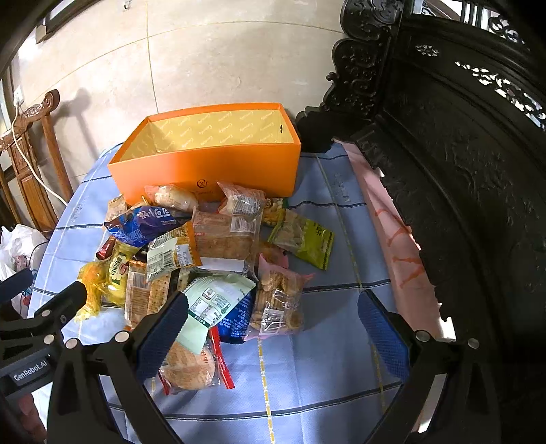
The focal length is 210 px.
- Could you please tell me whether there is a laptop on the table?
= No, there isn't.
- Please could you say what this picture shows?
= The picture shows a robot gripper's view of a cloth-covered table with an empty-looking orange box and a heap of assorted packaged goods.
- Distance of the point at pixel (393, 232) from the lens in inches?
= 14.4
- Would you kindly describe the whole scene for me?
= A table with a blue striped cloth holds an open orange box with a pale yellow inside, and a pile of packaged items, many in clear or colourful wrappers, lies in front of it. A large piece of dark, ornately carved furniture stands on the right, and a carved wooden chair is partly visible on the left. Black gripper parts reach in from the lower left and the bottom of the view.
